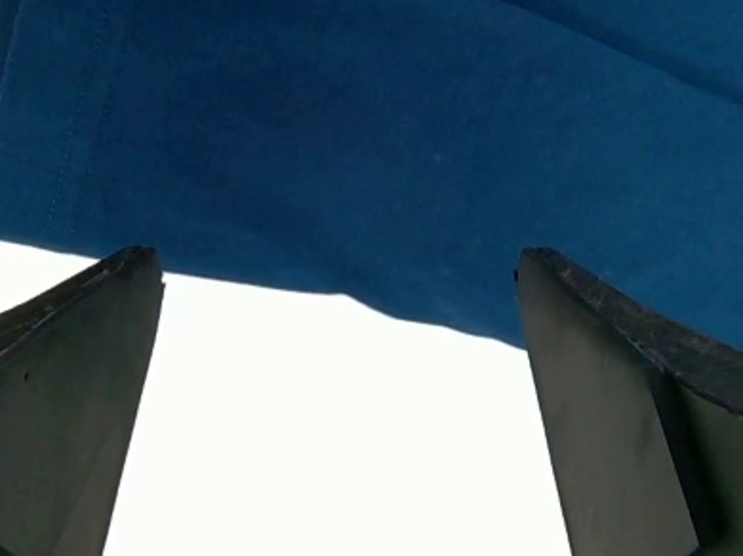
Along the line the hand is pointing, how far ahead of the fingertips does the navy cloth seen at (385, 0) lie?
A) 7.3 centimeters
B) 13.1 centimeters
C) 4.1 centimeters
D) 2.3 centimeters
A
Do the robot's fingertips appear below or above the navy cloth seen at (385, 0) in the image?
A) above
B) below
B
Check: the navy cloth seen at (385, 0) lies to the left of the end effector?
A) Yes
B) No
B
